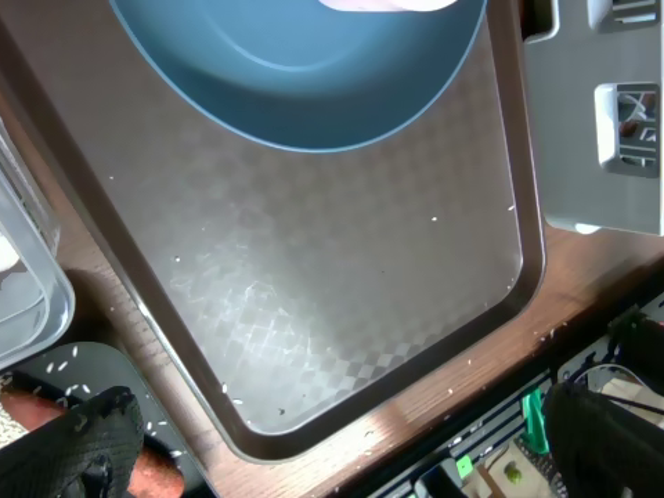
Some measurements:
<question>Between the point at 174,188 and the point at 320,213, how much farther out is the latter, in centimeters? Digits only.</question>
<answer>4.2</answer>
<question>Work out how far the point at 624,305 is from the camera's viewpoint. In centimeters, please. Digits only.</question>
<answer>47.2</answer>
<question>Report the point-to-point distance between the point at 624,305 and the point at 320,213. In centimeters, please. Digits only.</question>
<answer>37.2</answer>
